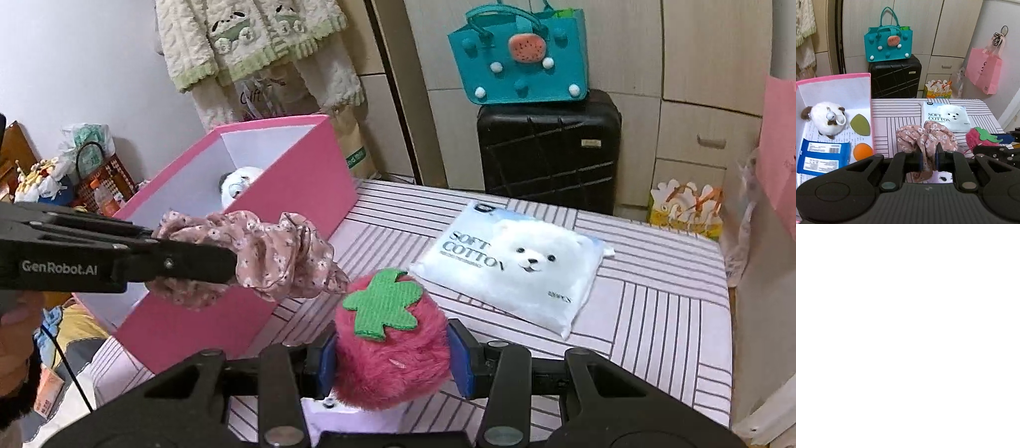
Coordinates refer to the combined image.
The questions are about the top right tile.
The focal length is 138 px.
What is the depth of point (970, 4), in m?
0.807
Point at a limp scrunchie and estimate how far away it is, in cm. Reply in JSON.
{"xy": [926, 137], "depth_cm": 14.1}
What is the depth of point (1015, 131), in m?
0.211
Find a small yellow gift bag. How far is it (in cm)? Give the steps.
Position in the image: (938, 90)
Edges: (924, 88), (951, 89)
Size in the image = sqrt((951 - 924)^2 + (89 - 88)^2) = 27 px
Physical size: about 25.6 cm
Distance from the camera = focal length * physical size / size in the image = 138 * 25.6 / 27 = 130.8 cm
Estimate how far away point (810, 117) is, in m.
0.269
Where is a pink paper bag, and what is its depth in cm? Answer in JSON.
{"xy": [983, 71], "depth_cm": 89.6}
